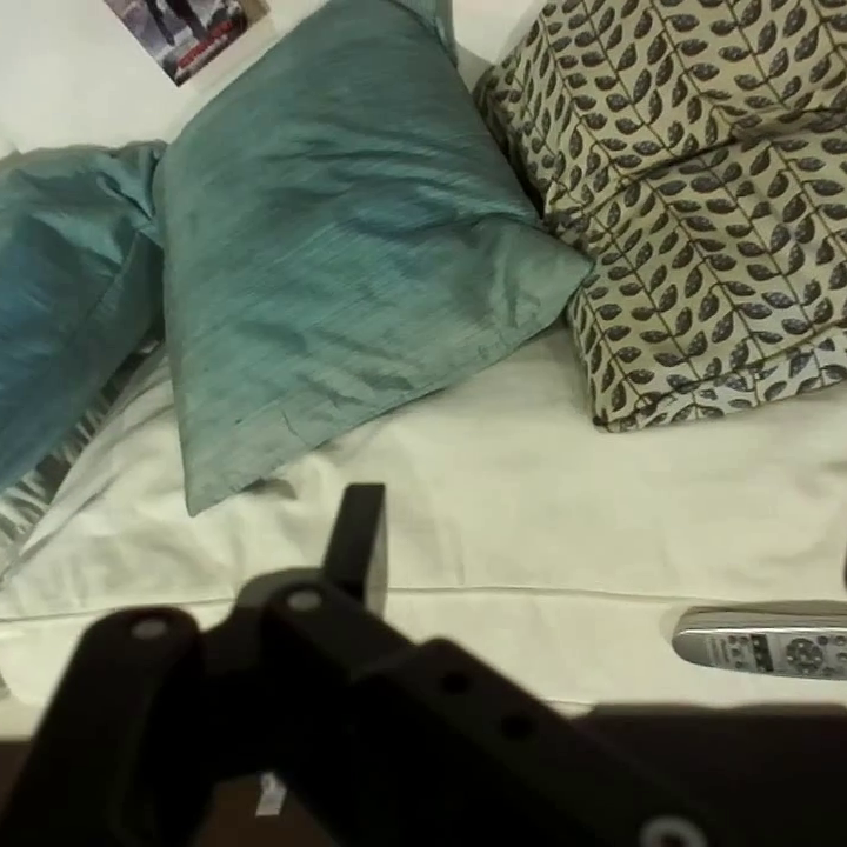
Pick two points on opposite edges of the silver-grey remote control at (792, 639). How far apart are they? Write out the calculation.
True size: about 4.8 cm
Edges: (790, 675), (796, 602)
Apparent size = sqrt((796 - 790)^2 + (675 - 602)^2) = 73 px
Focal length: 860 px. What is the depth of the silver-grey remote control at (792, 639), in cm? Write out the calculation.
Depth = focal length * true size / apparent size = 860 * 4.8 / 73 = 56.5 cm
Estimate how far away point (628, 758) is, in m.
0.08
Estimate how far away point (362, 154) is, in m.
0.70
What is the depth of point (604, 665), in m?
0.66
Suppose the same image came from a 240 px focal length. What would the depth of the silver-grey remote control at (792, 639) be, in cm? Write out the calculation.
Depth = focal length * true size / apparent size = 240 * 4.8 / 73 = 15.8 cm
